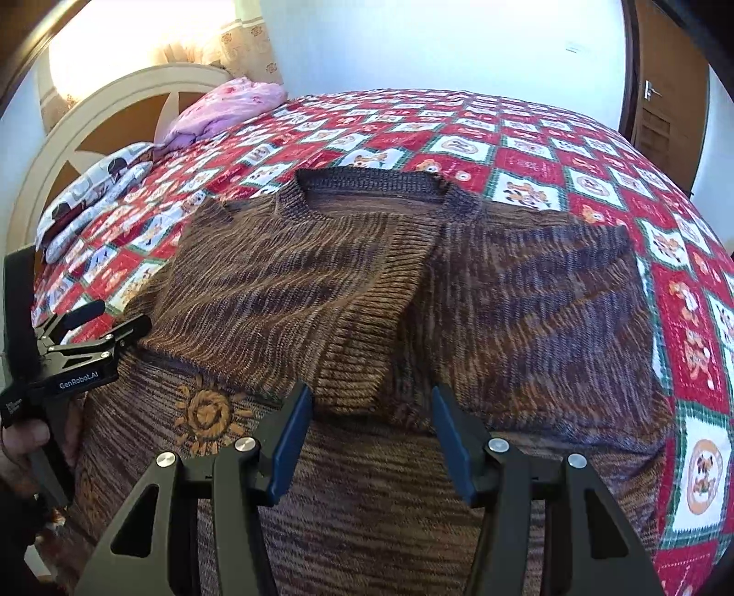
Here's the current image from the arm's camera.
Please tell me the depth of the brown sweater at (348, 284) as seen from the camera.
A) 10.3 cm
B) 6.6 cm
C) 16.0 cm
D) 4.2 cm
Answer:
C
In this picture, how far from the camera is the spot at pixel (399, 231)?
A) 56.7 cm
B) 16.4 cm
C) 8.9 cm
D) 30.5 cm
Answer:
B
what depth is the spot at pixel (320, 384) at
A) 25.1 cm
B) 12.3 cm
C) 17.6 cm
Answer:
B
